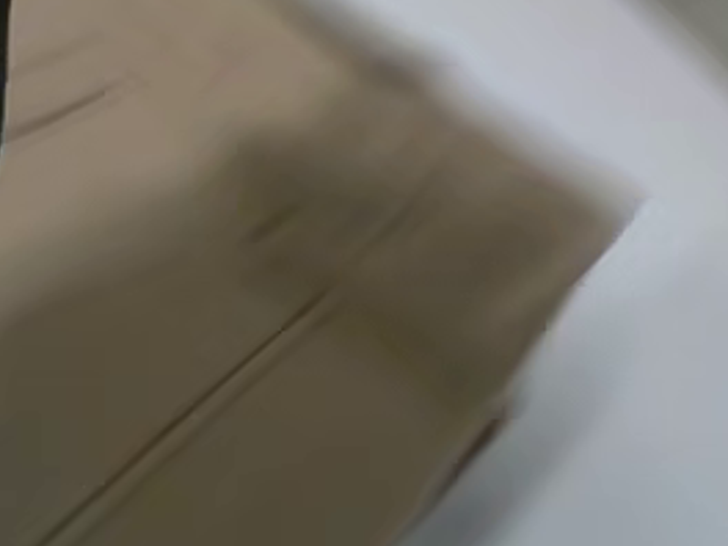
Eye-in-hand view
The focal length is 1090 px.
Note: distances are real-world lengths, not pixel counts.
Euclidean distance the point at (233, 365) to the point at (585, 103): 29.3 cm.
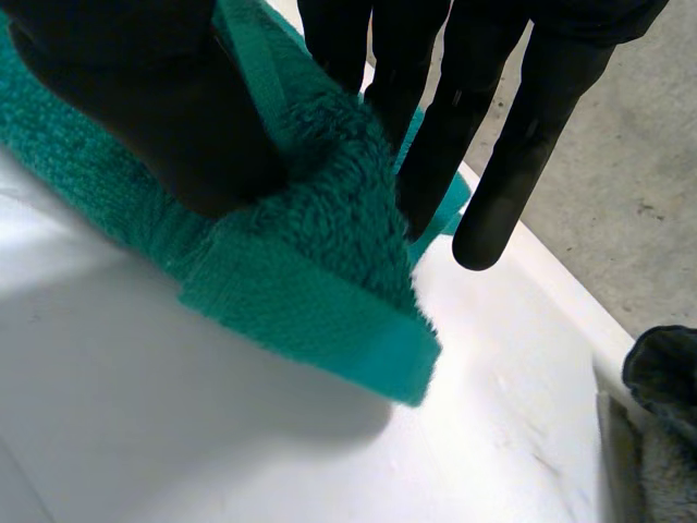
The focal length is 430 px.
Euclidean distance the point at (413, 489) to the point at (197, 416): 7.3 cm.
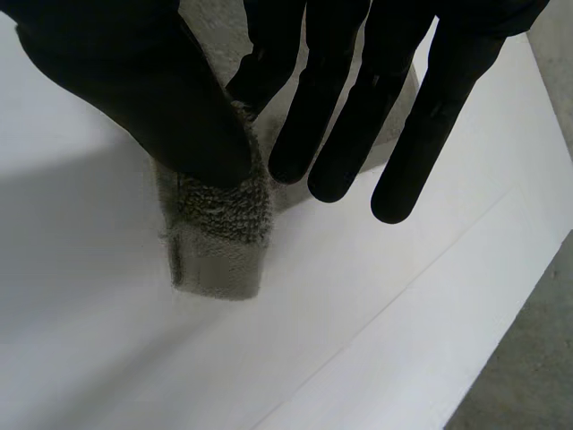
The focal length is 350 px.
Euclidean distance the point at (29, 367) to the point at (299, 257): 16.5 cm.
